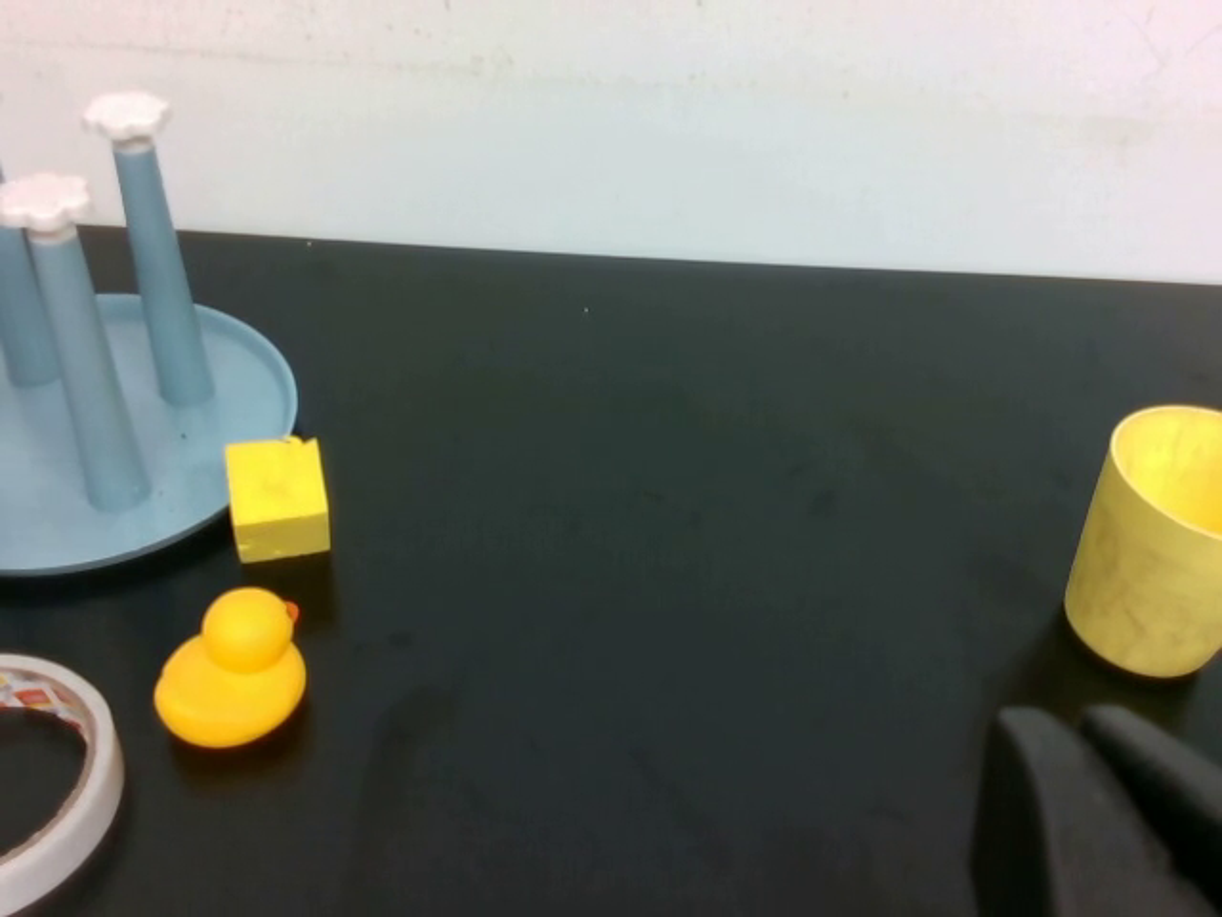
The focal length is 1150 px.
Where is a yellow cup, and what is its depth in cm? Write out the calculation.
Position in the image: (1156, 541)
Opposite edges: (1142, 409), (1142, 675)
Span in pixels = 675 - 409 = 266 px
Real span ≈ 8.5 cm
Depth = focal length · real span / span in pixels = 1150 · 8.5 / 266 = 36.7 cm
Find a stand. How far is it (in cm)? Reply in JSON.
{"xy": [212, 383], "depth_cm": 42.6}
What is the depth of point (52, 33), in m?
0.459
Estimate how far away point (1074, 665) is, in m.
0.375
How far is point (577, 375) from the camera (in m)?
0.460
